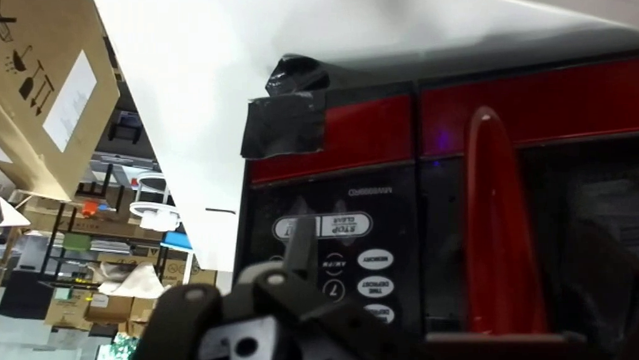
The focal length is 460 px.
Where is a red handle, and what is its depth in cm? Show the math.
Position in the image: (499, 228)
Edge pixels: (465, 221), (529, 218)
Size in the image = sqrt((529 - 465)^2 + (221 - 218)^2) = 64 px
True size ≈ 2.5 cm
Depth = focal length * true size / size in the image = 460 * 2.5 / 64 = 18.0 cm
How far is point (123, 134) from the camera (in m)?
2.23
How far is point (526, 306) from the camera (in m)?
0.17
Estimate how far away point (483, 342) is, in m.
0.10
